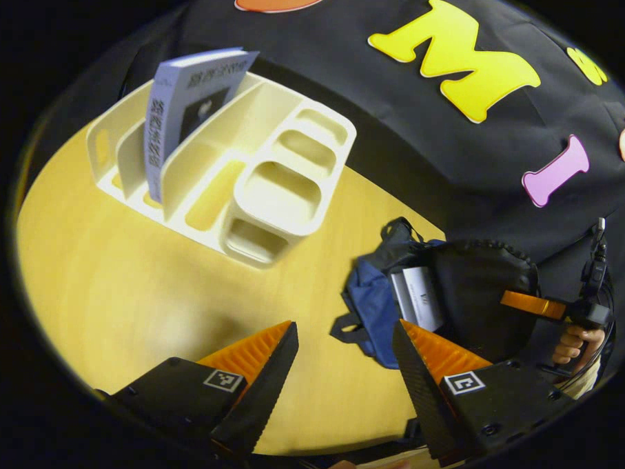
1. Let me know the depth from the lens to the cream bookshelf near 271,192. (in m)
~0.24 m
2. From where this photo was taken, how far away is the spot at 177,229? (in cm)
~29 cm
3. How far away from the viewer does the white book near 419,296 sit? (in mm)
~404 mm
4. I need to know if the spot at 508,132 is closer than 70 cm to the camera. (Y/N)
Y
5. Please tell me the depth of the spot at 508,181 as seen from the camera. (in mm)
~421 mm
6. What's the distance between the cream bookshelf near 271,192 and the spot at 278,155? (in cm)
~6 cm
